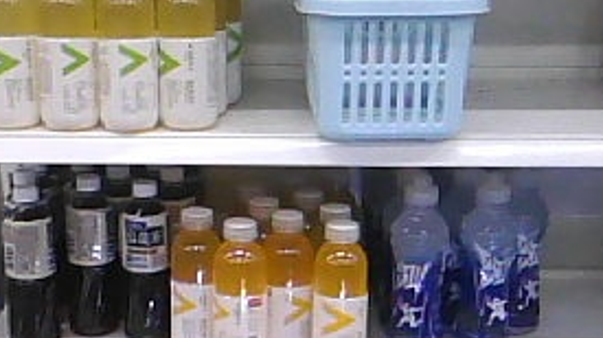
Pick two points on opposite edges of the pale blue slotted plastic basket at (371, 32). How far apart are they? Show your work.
Actual span ≈ 17.1 cm
Endpoints: (305, 32), (472, 32)
Apparent span = 472 − 305 = 167 px
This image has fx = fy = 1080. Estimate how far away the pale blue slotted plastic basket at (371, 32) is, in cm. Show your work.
Distance from the camera = focal length × actual span ÷ apparent span = 1080 × 17.1 ÷ 167 = 110.6 cm
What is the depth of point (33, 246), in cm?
131.8
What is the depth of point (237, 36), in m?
1.316
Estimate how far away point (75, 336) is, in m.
1.406
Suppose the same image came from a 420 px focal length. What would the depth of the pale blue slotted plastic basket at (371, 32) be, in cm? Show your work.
Distance from the camera = focal length × actual span ÷ apparent span = 420 × 17.1 ÷ 167 = 43.0 cm
